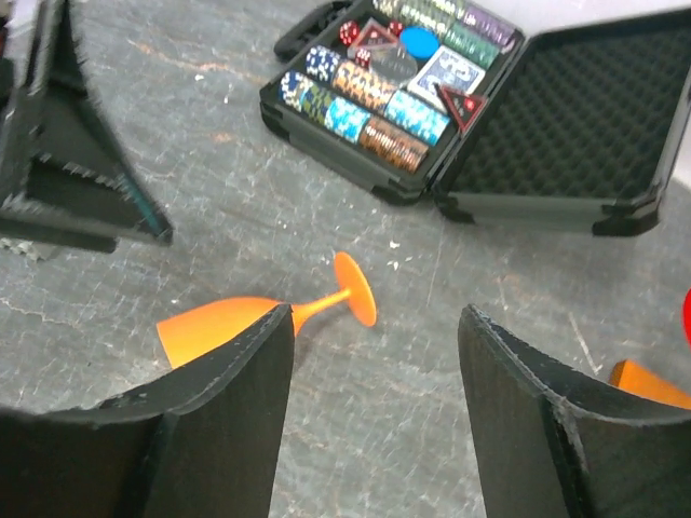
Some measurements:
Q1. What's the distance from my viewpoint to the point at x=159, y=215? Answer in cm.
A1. Close to 25.5 cm.

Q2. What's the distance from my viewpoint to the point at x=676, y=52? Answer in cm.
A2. Close to 46.9 cm.

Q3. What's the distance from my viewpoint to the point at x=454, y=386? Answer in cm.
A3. Close to 44.7 cm.

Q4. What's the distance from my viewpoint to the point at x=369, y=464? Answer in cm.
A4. Close to 40.8 cm.

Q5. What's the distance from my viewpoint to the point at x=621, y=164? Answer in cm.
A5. Close to 39.5 cm.

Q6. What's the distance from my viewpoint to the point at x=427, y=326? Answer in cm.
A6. Close to 47.2 cm.

